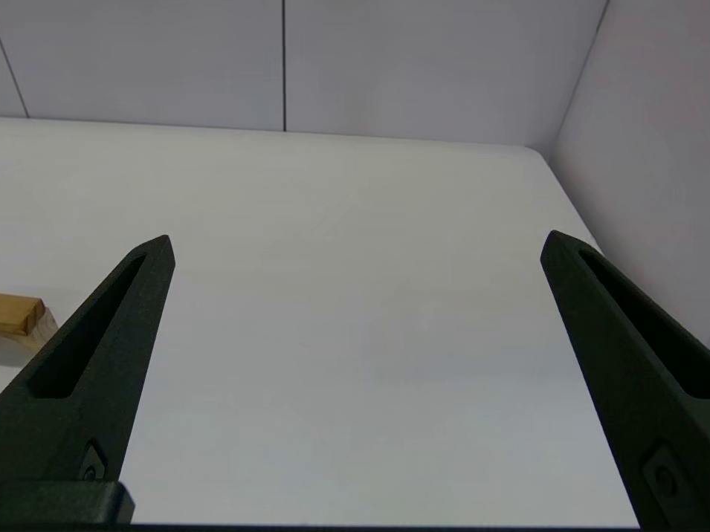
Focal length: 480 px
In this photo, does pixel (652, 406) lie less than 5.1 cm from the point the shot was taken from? No
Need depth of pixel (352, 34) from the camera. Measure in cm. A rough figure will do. I'd say 62 cm.
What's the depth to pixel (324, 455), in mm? That's 318 mm.
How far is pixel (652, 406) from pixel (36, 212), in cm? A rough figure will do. Straight line: 60 cm.
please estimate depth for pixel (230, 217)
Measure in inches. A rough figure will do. The camera is 21 in from pixel (230, 217).
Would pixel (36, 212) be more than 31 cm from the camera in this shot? Yes
